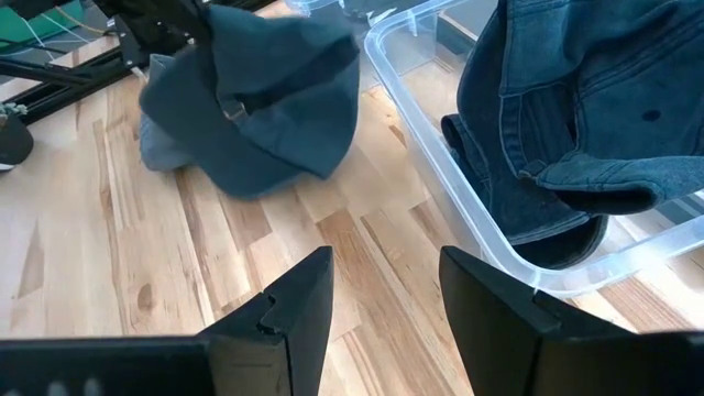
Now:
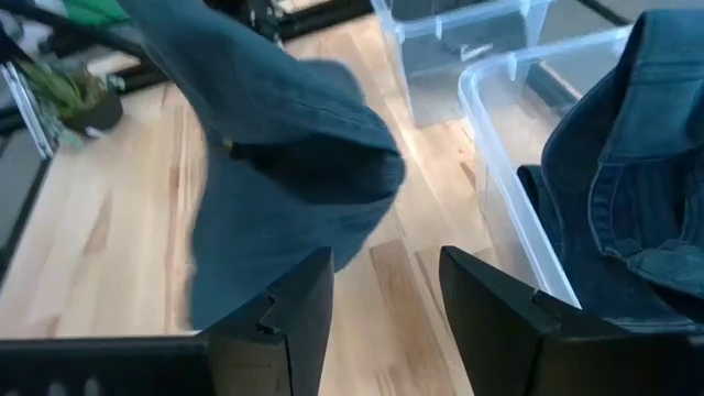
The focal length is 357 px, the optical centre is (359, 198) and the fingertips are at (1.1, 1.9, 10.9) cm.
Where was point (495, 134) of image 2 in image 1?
[408, 92]
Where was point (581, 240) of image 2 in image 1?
[503, 172]
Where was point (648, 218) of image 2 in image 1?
[550, 138]
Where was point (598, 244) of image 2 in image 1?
[514, 170]
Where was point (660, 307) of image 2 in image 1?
[563, 210]
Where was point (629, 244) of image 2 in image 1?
[537, 164]
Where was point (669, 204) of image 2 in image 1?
[564, 122]
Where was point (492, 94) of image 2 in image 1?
[400, 53]
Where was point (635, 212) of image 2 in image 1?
[538, 136]
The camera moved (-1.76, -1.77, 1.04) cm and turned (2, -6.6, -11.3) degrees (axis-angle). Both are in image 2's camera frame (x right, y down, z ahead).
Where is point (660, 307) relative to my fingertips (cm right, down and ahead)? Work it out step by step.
Same point in image 1: (563, 210)
Lens distortion: small
Corrected for the turn = (563, 210) rotated by (-2, 6.6, 11.3) degrees = (614, 271)
Shift in x = 614 - 660 = -46 px
Pixels from centre = 614 - 359 = 255 px
Depth = (focal length * move right - pixels from centre * move ahead) / shift = (357 * (-1.76) - 255 * 1.04) / (-46) = (-628.32 - 265.2) / (-46) = -893.52 / (-46) = 19.4 cm
Right of the camera ~ 16.6 cm
Down from the camera ~ 6.0 cm
From the fingertips = (right, down, depth) - fingertips = (16.6, 6.0, 19.4) - (1.1, 1.9, 10.9) = (15.5, 4.1, 8.5) cm
If I closed now, would that point be between the fingertips? no
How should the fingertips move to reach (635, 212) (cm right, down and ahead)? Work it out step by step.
Same point in image 1: (538, 136)
Lens distortion: small
Corrected for the turn = (538, 136) rotated by (-2, 6.6, 11.3) degrees = (600, 188)
Shift in x = 600 - 635 = -35 px
Pixels from centre = 600 - 359 = 241 px
Depth = (focal length * move right - pixels from centre * move ahead) / shift = (357 * (-1.76) - 241 * 1.04) / (-35) = (-628.32 - 250.64) / (-35) = -878.96 / (-35) = 25.1 cm
Right of the camera ~ 19.6 cm
Down from the camera ~ 1.0 cm
From the fingertips = (right, down, depth) - fingertips = (19.6, 1.0, 25.1) - (1.1, 1.9, 10.9) = (18.5, -0.9, 14.2) cm
If I closed now, would that point be between the fingertips? no
